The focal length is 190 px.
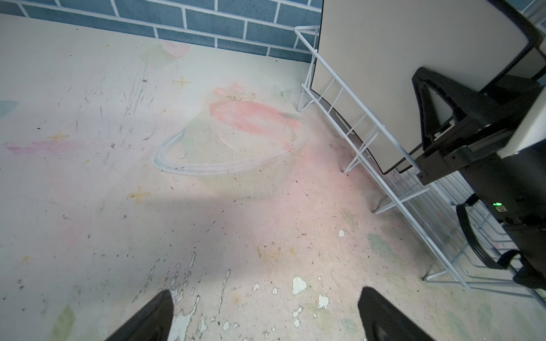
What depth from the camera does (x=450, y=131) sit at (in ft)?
0.531

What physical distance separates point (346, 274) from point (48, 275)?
34.6 centimetres

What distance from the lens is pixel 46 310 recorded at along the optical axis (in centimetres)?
18.5

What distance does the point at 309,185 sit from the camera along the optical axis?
31.8 centimetres

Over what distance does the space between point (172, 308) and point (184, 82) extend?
0.371 metres

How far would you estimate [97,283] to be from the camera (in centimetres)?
20.2

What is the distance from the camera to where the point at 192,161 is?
11.38 inches

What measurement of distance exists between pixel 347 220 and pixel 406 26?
0.233m

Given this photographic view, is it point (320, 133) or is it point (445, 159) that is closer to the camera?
point (445, 159)

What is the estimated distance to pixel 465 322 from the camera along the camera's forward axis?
278 mm

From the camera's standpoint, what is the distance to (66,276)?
0.199 m

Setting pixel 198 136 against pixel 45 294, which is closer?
pixel 45 294

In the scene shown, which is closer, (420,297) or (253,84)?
(420,297)

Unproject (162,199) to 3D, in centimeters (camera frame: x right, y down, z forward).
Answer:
(-13.7, 1.6, 25.5)

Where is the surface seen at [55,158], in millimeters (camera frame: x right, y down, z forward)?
(-272, -35, 247)

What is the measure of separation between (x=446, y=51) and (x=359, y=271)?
25.2 cm

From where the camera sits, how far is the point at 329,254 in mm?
275

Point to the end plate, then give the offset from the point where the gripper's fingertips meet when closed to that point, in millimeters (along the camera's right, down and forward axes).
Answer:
[384, 59], offset (142, -193, 134)
